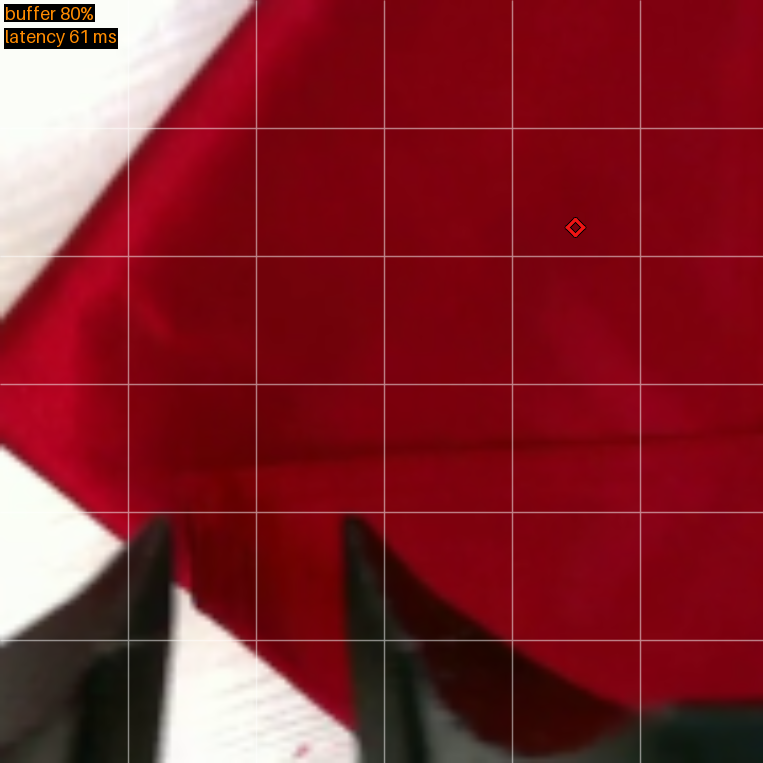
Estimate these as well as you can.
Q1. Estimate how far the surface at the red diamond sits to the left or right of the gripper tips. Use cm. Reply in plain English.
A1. About 5.8 centimeters to the right.

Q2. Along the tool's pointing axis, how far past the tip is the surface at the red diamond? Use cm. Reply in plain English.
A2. Something like 4.8 centimeters.

